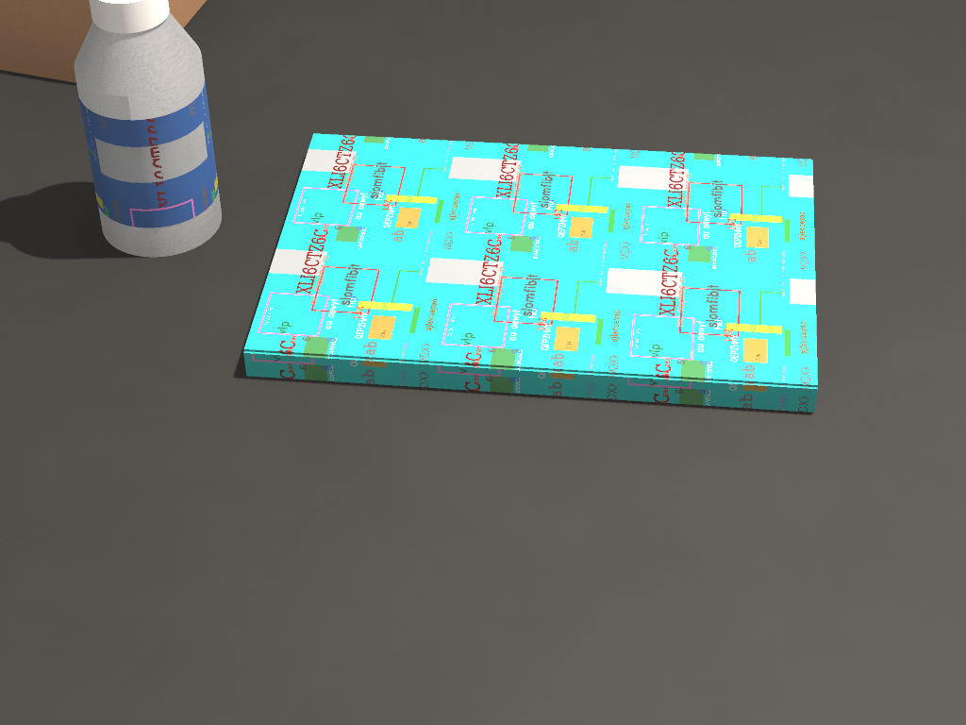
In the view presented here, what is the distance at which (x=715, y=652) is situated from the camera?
641 mm

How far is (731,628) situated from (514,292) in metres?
0.179

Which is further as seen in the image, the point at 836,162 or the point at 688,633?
the point at 836,162

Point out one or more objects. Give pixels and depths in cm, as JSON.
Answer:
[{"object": "bottle", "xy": [147, 129], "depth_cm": 76.9}]

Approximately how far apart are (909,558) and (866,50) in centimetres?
33.1

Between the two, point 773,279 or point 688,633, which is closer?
point 688,633

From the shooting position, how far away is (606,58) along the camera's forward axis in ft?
3.021

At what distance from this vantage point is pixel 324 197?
0.817 metres

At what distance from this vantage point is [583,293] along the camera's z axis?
76.6 centimetres

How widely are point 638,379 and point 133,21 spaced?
236 millimetres

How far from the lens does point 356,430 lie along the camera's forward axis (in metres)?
0.726

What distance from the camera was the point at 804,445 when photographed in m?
0.716

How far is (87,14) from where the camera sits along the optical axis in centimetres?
88.2

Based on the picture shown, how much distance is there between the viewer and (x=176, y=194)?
2.599 feet

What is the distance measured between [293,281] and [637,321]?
0.137m

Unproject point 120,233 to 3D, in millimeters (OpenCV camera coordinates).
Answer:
(-149, -53, 806)

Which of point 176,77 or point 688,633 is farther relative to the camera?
point 176,77

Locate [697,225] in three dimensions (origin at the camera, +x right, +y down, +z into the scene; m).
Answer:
(0.088, -0.056, 0.799)
